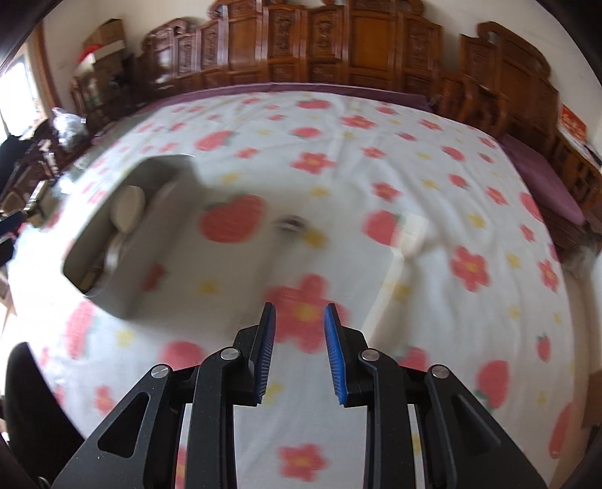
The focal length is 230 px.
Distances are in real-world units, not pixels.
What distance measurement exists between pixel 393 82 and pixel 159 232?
1202 millimetres

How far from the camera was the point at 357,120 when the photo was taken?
0.40 meters

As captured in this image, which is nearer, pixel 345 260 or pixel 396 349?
pixel 396 349

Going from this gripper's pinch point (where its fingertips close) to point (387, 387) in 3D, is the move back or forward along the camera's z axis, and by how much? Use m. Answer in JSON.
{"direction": "back", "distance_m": 0.067}

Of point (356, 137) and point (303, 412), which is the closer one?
point (303, 412)

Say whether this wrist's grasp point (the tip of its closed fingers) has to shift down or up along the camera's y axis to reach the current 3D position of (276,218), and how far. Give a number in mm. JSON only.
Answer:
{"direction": "up", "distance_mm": 75}

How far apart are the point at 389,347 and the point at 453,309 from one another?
7.6 cm

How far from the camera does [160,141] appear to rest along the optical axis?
42.4 centimetres

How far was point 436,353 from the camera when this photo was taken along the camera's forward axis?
6.16 inches

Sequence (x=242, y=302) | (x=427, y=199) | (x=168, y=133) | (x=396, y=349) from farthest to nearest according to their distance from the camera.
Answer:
1. (x=168, y=133)
2. (x=427, y=199)
3. (x=242, y=302)
4. (x=396, y=349)

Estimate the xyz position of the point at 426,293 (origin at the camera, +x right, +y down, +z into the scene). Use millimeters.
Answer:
(117, 36, 189)

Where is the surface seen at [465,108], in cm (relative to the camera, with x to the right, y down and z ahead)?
(48.4, -42.5, 44.5)

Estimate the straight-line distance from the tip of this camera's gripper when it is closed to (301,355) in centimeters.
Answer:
5.7

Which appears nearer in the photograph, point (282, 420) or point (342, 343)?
point (342, 343)

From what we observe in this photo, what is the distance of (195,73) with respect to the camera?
1055mm

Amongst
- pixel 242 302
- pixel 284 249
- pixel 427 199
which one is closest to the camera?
pixel 242 302

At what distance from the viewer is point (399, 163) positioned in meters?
0.30

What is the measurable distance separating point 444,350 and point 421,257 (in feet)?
0.31

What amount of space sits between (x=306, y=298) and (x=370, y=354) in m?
0.12

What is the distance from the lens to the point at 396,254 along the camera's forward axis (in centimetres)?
21.5

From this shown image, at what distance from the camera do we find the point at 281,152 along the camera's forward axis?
1.083 feet

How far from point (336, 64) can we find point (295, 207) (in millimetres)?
1104

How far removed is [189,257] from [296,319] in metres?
0.13

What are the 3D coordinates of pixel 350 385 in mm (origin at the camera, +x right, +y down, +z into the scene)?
(17, 44, 68)

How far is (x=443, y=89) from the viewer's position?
0.63m

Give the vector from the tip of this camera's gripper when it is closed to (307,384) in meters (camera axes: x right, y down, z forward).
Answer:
(0.005, 0.061, 0.025)

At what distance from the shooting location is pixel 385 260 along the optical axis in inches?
8.36
